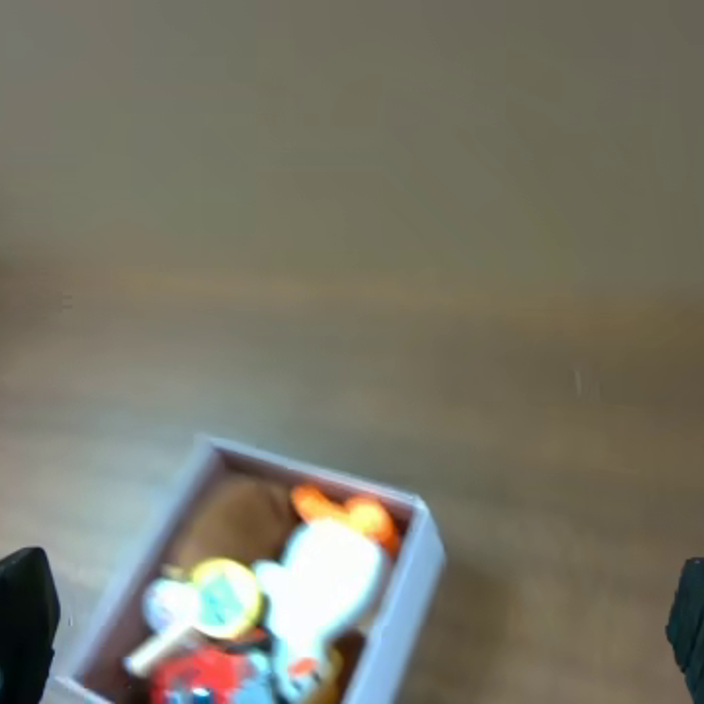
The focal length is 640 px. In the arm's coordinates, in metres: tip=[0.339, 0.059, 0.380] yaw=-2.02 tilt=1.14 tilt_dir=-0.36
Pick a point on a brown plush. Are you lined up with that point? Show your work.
Brown plush: pixel (239, 525)
Spot straight below the gripper: below the picture
Error right in the picture: about -0.167 m
Error up in the picture: about 0.167 m
Picture right, in the arm's axes = (cos(yaw), sin(yaw)) = (cos(-2.02), sin(-2.02)) = (-0.434, -0.901)
Picture up, in the arm's axes = (-sin(yaw), cos(yaw)) = (0.901, -0.434)
Move = error right * picture right + error up * picture up = -0.167 * (-0.434, -0.901) + 0.167 * (0.901, -0.434) = (0.223, 0.078) m
Target = tip + move = (0.339, 0.059) + (0.223, 0.078) = (0.562, 0.137) m
Length of the move = sqrt(0.223^2 + 0.078^2) = 0.236 m
Lined up (within 0.02 m)? 0.236 >= 0.02, so no
